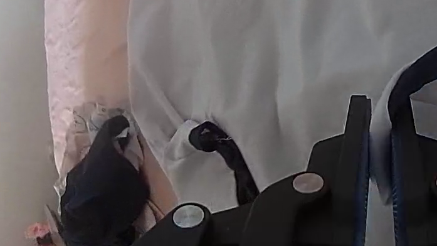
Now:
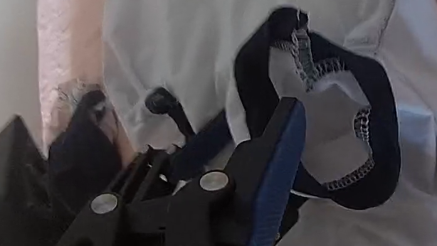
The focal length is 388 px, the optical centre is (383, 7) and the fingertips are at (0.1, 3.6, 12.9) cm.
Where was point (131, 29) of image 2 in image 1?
[163, 53]
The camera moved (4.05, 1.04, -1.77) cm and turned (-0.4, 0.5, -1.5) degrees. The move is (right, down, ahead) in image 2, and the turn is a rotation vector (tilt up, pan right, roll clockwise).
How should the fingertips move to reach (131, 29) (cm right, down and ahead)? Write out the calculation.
Same point in image 1: (163, 53)
Lens distortion: too large to triangulate
Depth ≈ 25.5 cm
Right of the camera ≈ -19.6 cm
Down from the camera ≈ 1.8 cm
From the fingertips = (right, down, depth) − fingertips = (-19.6, 1.8, 25.5) − (0.1, 3.6, 12.9) = (-19.7, -1.8, 12.6) cm
Would the fingertips close on that exact spot? no
